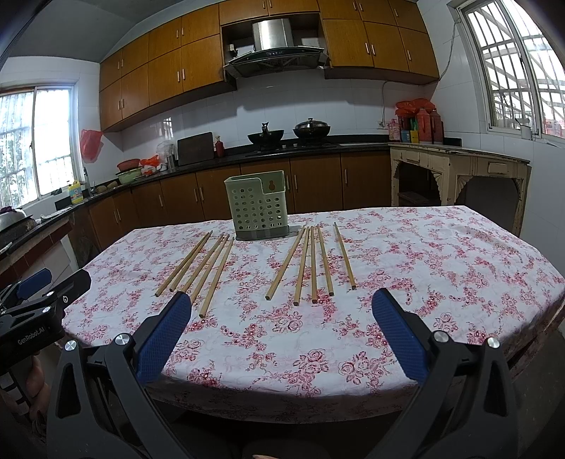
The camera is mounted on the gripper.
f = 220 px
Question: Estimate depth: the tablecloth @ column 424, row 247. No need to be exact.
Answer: 38 centimetres

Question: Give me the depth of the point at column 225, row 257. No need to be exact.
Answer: 44 centimetres

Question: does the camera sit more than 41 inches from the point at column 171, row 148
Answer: yep

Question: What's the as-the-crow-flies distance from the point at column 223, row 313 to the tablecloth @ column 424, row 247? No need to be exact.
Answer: 39 centimetres

